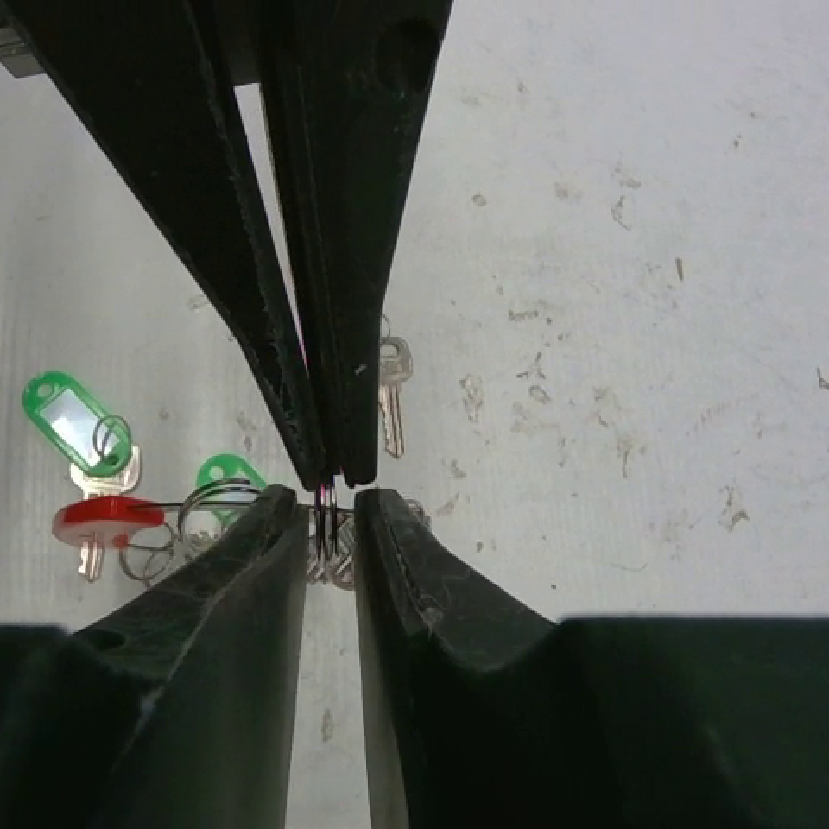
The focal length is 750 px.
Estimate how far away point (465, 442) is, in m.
0.32
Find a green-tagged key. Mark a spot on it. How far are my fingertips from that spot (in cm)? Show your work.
Where the fingertips would meet: at (328, 505), depth ≈ 14.9 cm
Green-tagged key: at (87, 432), depth ≈ 28.6 cm
Ahead = object depth - fingertip depth = 28.6 - 14.9 = 13.7 cm
Right of the fingertips ≈ -9.5 cm
Down from the fingertips ≈ -1.1 cm
Total distance = √(ahead² + right² + down²) = √(13.7² + (-9.5)² + (-1.1)²) = 16.7 cm
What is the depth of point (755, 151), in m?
0.42
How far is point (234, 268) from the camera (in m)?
0.10
